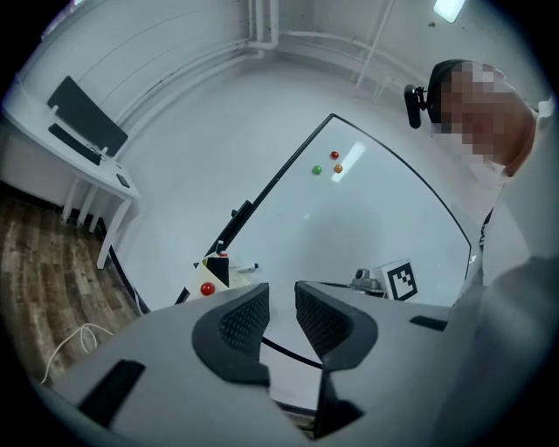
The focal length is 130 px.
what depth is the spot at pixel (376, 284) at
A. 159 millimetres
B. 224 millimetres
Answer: A. 159 millimetres
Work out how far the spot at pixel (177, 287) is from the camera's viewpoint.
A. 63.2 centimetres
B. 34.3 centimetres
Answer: B. 34.3 centimetres
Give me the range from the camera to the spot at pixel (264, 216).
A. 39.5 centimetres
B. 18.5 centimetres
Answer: A. 39.5 centimetres
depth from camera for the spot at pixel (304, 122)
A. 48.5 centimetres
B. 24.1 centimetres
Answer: A. 48.5 centimetres
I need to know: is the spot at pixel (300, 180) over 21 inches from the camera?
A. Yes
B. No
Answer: B. No
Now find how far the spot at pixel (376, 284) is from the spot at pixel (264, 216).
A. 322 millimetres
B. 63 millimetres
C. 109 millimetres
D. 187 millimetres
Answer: A. 322 millimetres
